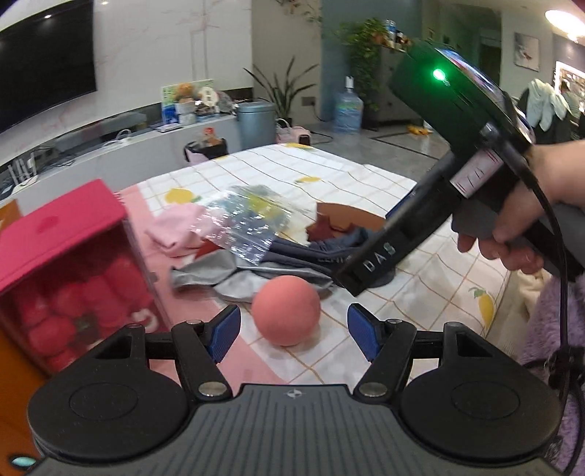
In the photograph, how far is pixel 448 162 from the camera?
0.381 ft

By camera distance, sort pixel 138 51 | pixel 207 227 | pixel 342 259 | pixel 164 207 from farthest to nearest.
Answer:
pixel 138 51 → pixel 164 207 → pixel 207 227 → pixel 342 259

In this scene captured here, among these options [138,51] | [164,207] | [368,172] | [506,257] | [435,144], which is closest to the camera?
[506,257]

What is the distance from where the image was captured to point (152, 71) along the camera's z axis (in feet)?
4.389

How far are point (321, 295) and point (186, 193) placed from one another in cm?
30.3

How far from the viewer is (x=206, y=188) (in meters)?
0.444

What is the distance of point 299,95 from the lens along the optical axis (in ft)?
7.235

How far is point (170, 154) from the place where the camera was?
1.486 m

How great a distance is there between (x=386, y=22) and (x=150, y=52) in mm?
2502

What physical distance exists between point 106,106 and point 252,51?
114.6 cm

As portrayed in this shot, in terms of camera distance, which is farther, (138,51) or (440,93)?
(138,51)

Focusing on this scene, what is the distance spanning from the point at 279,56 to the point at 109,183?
5.335ft

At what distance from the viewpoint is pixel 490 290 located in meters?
0.242

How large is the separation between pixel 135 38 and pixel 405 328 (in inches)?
77.97

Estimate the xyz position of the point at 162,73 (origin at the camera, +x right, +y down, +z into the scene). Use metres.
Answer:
(-0.869, -1.127, 1.386)

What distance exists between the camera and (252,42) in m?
1.665

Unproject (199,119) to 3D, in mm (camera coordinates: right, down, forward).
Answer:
(-620, -821, 1593)

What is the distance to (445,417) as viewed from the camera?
0.150ft

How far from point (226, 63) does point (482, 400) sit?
2.163 m

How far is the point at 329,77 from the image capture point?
2275mm

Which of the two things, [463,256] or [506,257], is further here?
[463,256]

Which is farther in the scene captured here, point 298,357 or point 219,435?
point 298,357

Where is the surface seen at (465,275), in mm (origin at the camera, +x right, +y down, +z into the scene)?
(193, 35, 262)
